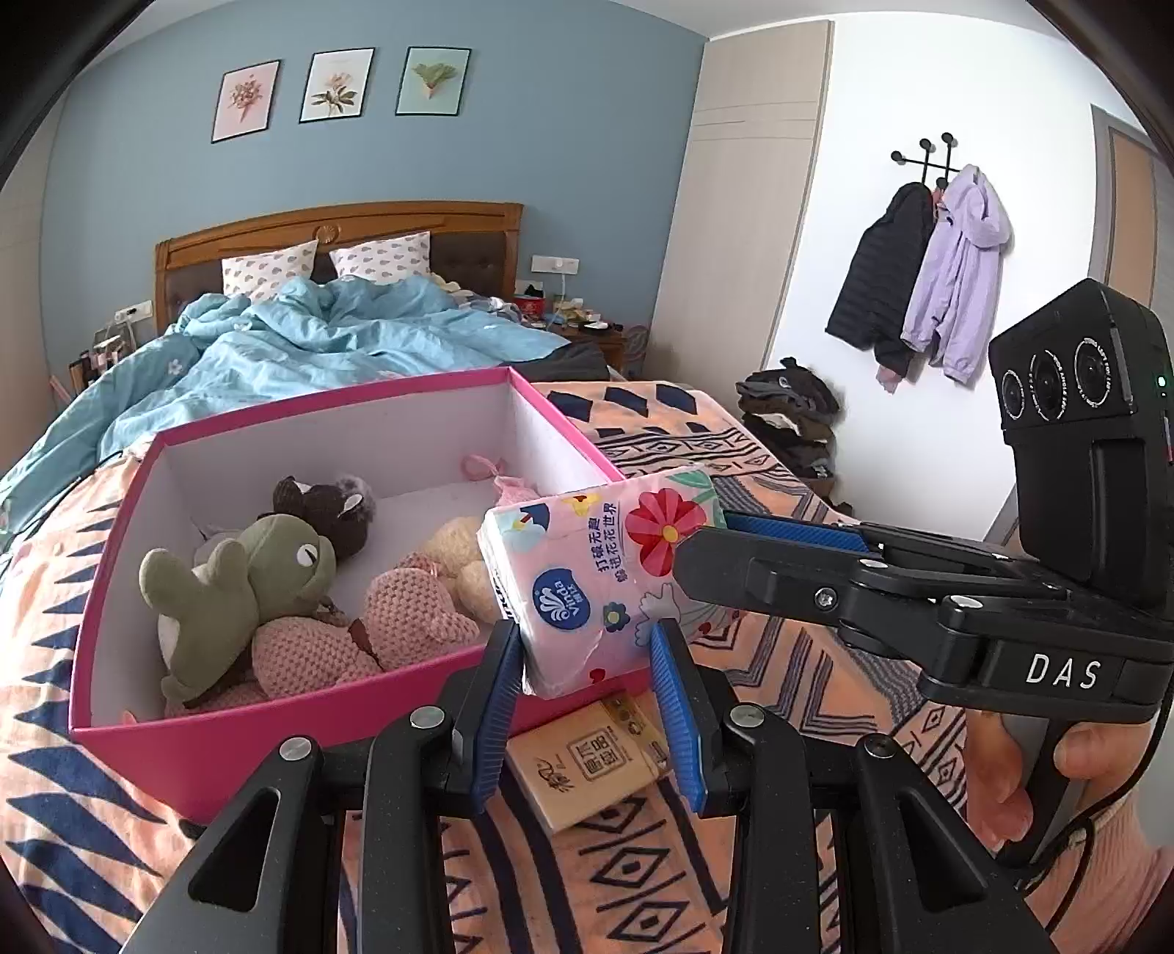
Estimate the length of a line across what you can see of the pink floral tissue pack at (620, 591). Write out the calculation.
Actual span ≈ 5.2 cm
Opposite edges: (590, 488), (643, 668)
Apparent span = sqrt((643 - 590)^2 + (668 - 488)^2) = 188 px
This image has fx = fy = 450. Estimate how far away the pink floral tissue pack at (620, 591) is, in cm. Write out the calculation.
Distance from the camera = focal length * actual span / apparent span = 450 * 5.2 / 188 = 12.4 cm
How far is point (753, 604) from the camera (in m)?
0.10
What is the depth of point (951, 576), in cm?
7.7
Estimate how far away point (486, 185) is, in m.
1.62
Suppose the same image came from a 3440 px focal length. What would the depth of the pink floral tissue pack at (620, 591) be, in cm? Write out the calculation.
Distance from the camera = focal length * actual span / apparent span = 3440 * 5.2 / 188 = 95.1 cm
